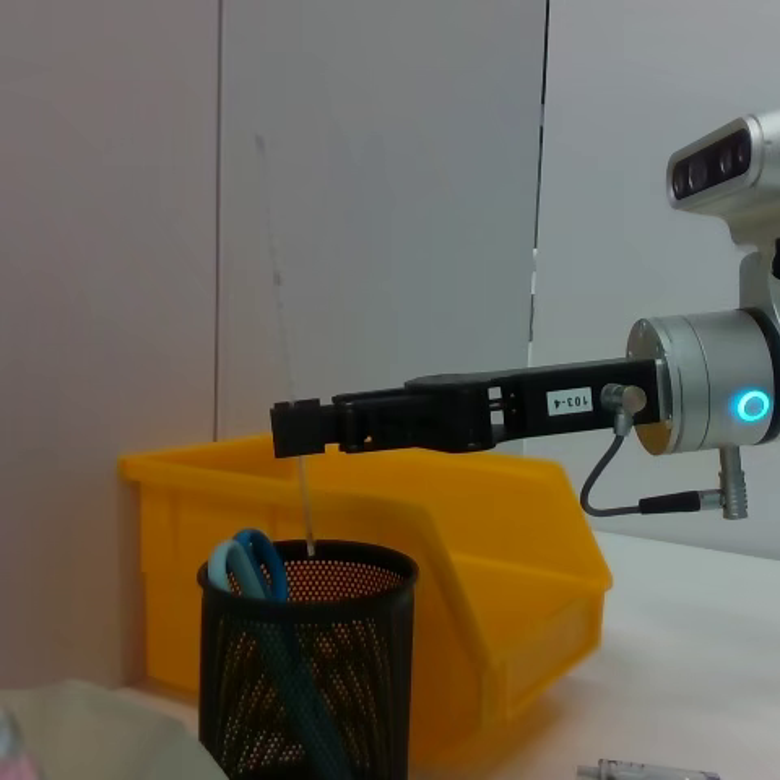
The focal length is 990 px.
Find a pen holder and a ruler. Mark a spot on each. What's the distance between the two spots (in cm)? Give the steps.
Pen holder: pixel (307, 665), depth: about 34.8 cm
Ruler: pixel (285, 342), depth: about 58.7 cm
Offset in the image plane: about 14.0 cm
Depth offset = 58.7 - 34.8 = 23.9 cm
Distance = sqrt(offset in the image plane^2 + depth offset^2) = sqrt(14.0^2 + 23.9^2) = 27.7 cm
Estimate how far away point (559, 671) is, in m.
0.483
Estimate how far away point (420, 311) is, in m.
0.740
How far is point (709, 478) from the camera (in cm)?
85.4
